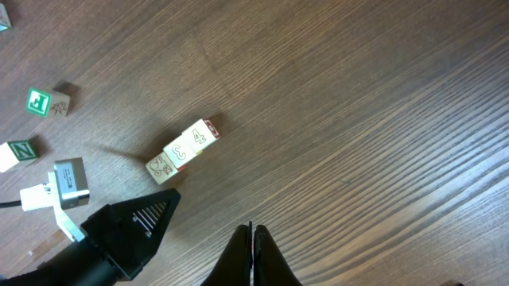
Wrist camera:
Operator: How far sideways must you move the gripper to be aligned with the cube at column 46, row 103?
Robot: 25.2 centimeters left.
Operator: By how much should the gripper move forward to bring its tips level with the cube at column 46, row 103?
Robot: Approximately 22.8 centimeters.
